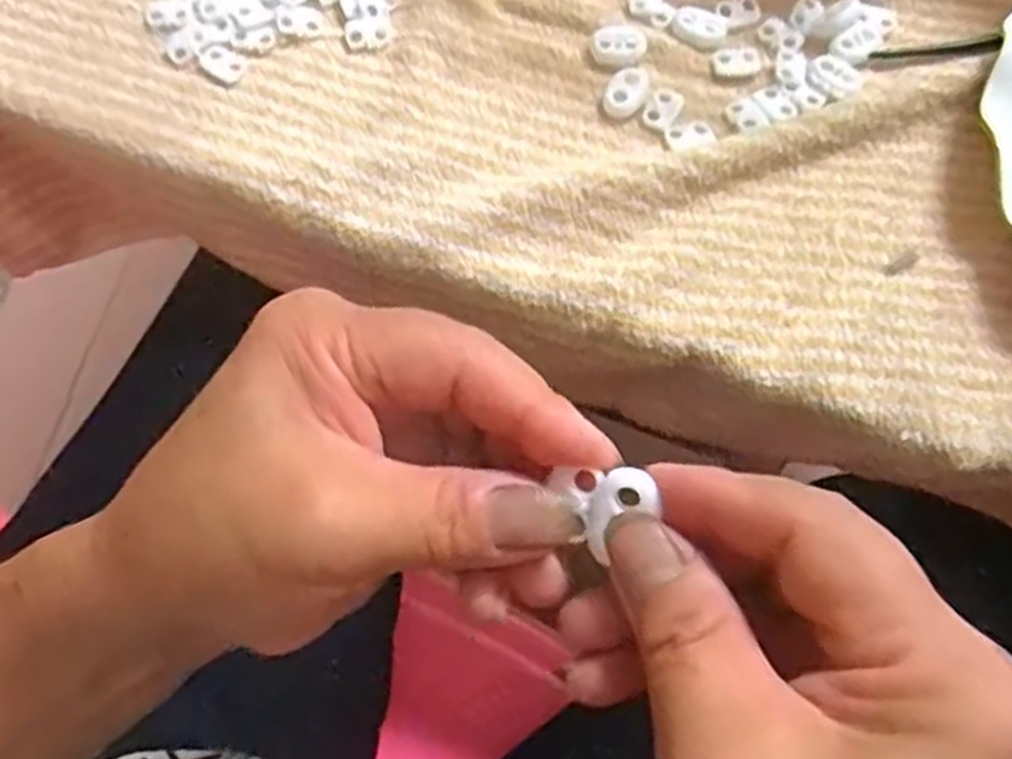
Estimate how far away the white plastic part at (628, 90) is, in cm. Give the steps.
Opposite edges: (625, 68), (625, 119)
Real size ≈ 2.1 cm
Size in pixels = 119 − 68 = 51 px
Focal length ≈ 900 px
Depth = focal length × real size / size in pixels = 900 × 2.1 / 51 = 37.1 cm
